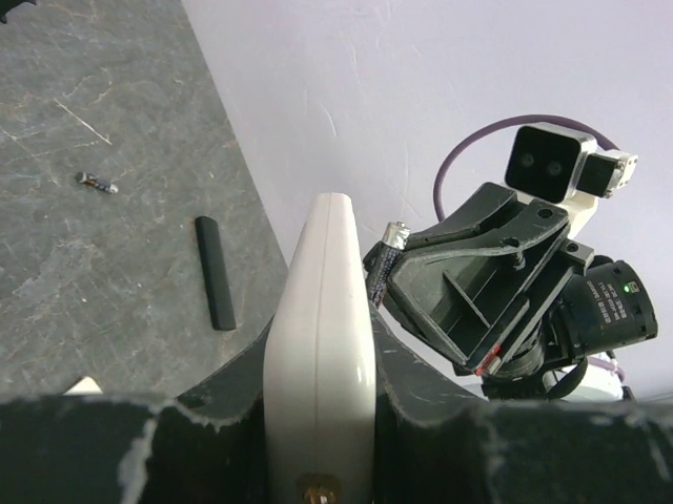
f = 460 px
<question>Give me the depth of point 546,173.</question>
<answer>Estimated at 281 millimeters.</answer>
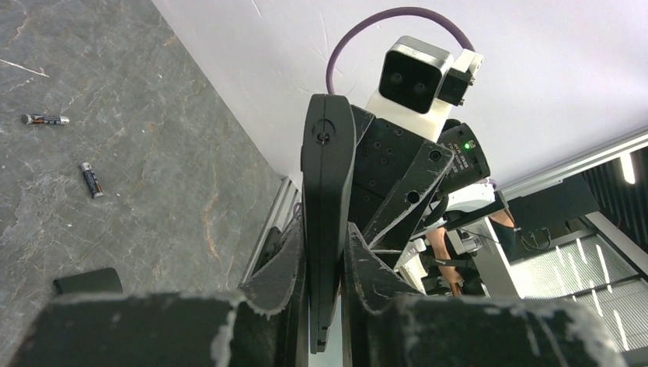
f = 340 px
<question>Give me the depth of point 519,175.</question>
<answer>Estimated at 816 millimeters.</answer>
